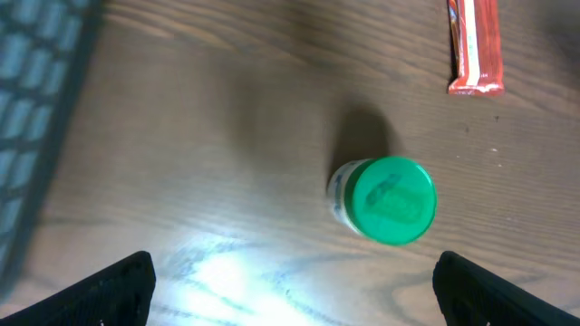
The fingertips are eight inches off the table.
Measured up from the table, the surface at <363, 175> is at three inches.
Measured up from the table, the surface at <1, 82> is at four inches.
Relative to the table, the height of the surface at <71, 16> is two inches.
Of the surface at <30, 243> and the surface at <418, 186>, the surface at <30, 243> is lower.
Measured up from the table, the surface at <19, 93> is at three inches.
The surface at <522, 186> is zero inches above the table.
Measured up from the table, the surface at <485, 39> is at one inch.
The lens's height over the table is eleven inches.
